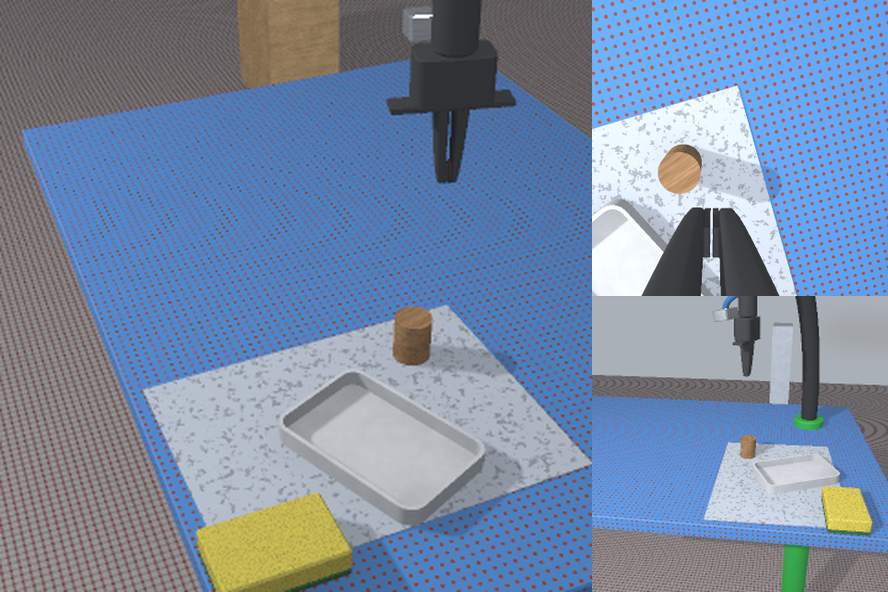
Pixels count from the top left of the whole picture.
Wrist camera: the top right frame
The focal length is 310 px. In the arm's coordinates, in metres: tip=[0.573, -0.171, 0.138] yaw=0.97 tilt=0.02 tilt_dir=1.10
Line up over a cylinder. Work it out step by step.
Cylinder: pixel (681, 169)
Where the gripper would land: (709, 146)
Error right in the image ≈ -0.025 m
Error up in the image ≈ -0.013 m
Image right, in the arm's axes = (cos(yaw), sin(yaw)) = (cos(0.97), sin(0.97)) = (0.565, 0.825)
Image up, in the arm's axes = (-sin(yaw), cos(yaw)) = (-0.825, 0.565)
Move = error right * image right + error up * image up = -0.025 * (0.565, 0.825) + (-0.013) * (-0.825, 0.565) = (-0.003, -0.028) m
New position = tip + move = (0.573, -0.171) + (-0.003, -0.028) = (0.570, -0.199) m
Length of the move = sqrt((-0.003)^2 + (-0.028)^2) = 0.028 m
Lined up before the move (within 0.02 m)? 0.028 >= 0.02, so no
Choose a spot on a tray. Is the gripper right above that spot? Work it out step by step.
Tray: pixel (610, 267)
Where the gripper would land: (709, 146)
Error right in the image ≈ -0.105 m
Error up in the image ≈ -0.131 m
Image right, in the arm's axes = (cos(yaw), sin(yaw)) = (cos(0.97), sin(0.97)) = (0.565, 0.825)
Image up, in the arm's axes = (-sin(yaw), cos(yaw)) = (-0.825, 0.565)
Move = error right * image right + error up * image up = -0.105 * (0.565, 0.825) + (-0.131) * (-0.825, 0.565) = (0.049, -0.161) m
New position = tip + move = (0.573, -0.171) + (0.049, -0.161) = (0.622, -0.332) m
Length of the move = sqrt(0.049^2 + (-0.161)^2) = 0.168 m
Lined up (within 0.02 m)? 0.168 >= 0.02, so no
